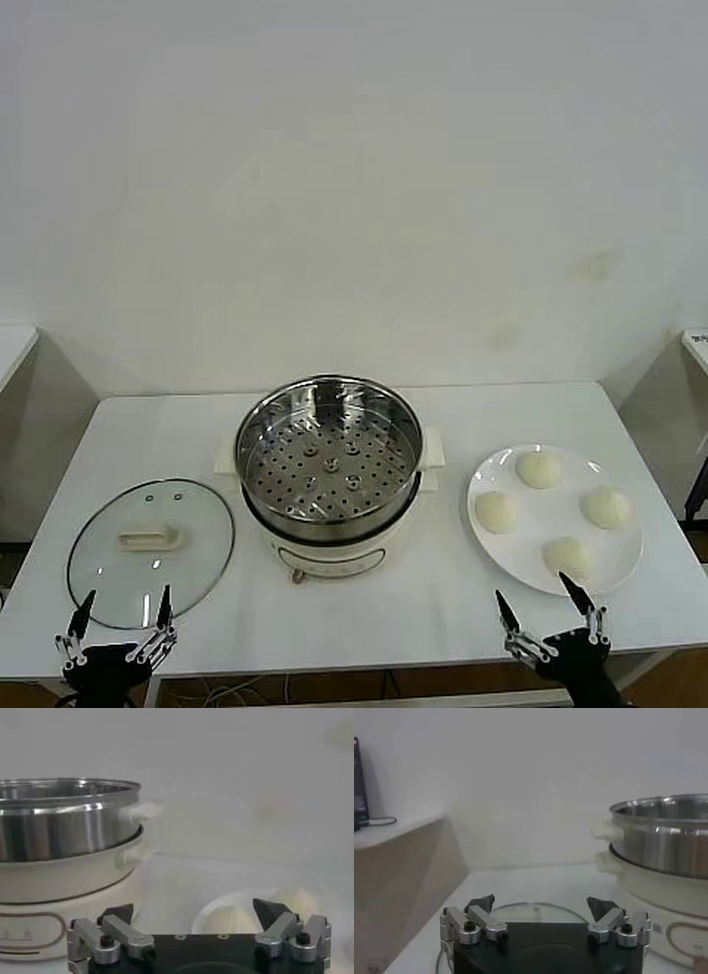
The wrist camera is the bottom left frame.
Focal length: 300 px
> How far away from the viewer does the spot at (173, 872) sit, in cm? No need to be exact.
70cm.
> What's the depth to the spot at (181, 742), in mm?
729mm.
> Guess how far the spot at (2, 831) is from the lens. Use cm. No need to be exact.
34cm.
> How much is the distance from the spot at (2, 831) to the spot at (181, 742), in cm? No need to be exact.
50cm.
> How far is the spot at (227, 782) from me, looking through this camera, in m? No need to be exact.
0.73m.
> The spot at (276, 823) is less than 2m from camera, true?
Yep.
